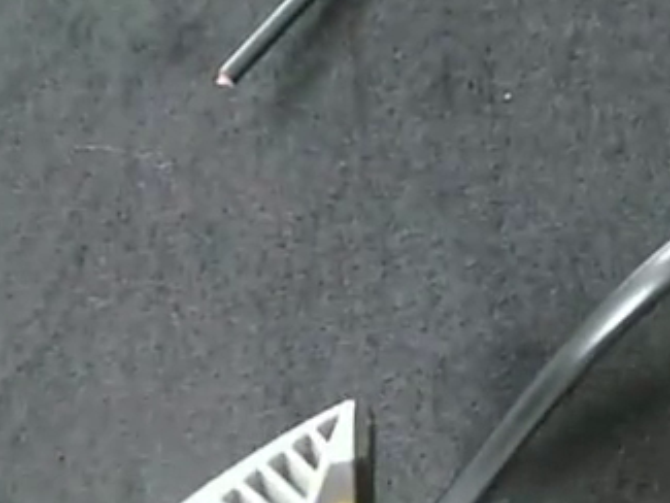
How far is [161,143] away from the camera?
170 millimetres

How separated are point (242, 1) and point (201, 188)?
0.110ft

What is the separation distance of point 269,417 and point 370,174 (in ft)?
0.144

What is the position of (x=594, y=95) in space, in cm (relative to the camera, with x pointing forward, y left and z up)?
(14.5, -4.1, 2.4)

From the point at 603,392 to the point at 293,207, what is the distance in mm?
59

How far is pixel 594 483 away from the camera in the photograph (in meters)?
0.139

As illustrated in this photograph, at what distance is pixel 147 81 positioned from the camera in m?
0.172

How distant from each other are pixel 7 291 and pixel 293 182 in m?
0.058

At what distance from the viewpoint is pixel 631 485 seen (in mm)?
137

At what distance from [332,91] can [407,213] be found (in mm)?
25

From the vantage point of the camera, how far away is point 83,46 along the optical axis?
0.581 ft

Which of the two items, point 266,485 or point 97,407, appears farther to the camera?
point 97,407

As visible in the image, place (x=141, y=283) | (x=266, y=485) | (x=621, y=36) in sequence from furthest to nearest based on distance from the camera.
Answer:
(x=141, y=283) > (x=621, y=36) > (x=266, y=485)

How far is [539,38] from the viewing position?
149mm

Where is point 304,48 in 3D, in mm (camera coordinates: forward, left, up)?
(162, 5, 35)

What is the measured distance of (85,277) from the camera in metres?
0.172

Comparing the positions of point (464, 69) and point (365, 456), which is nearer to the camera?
point (365, 456)

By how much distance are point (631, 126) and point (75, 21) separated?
0.335 ft

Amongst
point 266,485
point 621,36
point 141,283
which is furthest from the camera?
point 141,283

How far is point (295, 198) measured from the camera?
160mm

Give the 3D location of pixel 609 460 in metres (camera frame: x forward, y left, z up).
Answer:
(0.139, -0.041, -0.032)

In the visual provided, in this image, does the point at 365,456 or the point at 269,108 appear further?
the point at 269,108

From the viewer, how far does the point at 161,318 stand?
0.545ft
